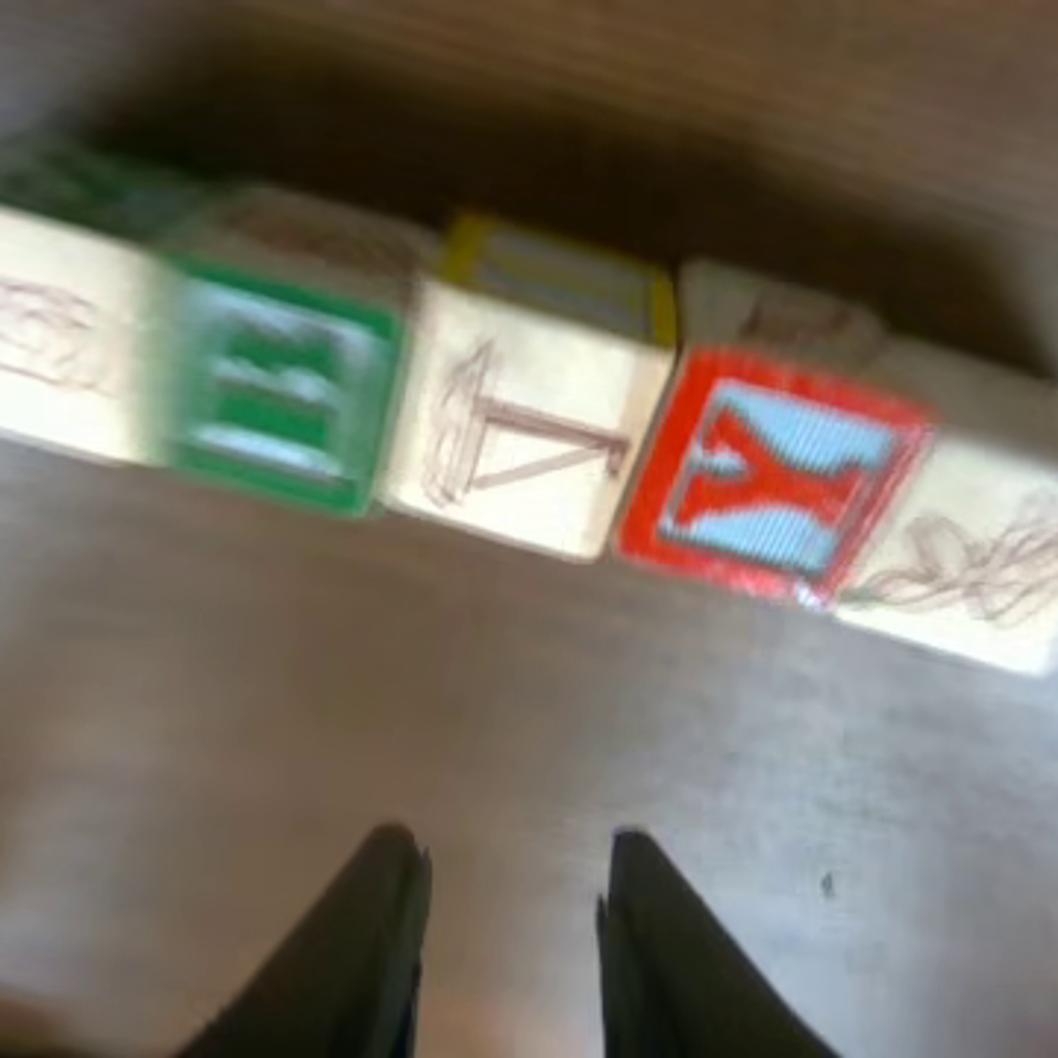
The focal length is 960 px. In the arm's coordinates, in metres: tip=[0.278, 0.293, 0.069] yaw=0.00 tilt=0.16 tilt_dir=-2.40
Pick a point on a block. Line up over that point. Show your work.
Block: at (545, 318)
Going straight down, the gripper lands at: (561, 506)
Gap right in the picture ≈ -0.001 m
Gap up in the picture ≈ 0.042 m
Picture right, in the arm's axes = (cos(yaw), sin(yaw)) = (cos(0.00), sin(0.00)) = (1.000, 0.000)
Picture up, in the arm's axes = (-sin(yaw), cos(yaw)) = (0.000, 1.000)
Move = gap right * picture right + gap up * picture up = -0.001 * (1.000, 0.000) + 0.042 * (0.000, 1.000) = (-0.001, 0.042) m
Target = tip + move = (0.278, 0.293) + (-0.001, 0.042) = (0.277, 0.335) m
Distance to move = sqrt((-0.001)^2 + 0.042^2) = 0.042 m
Lined up to begin with (within 0.02 m)? 0.042 >= 0.02, so no
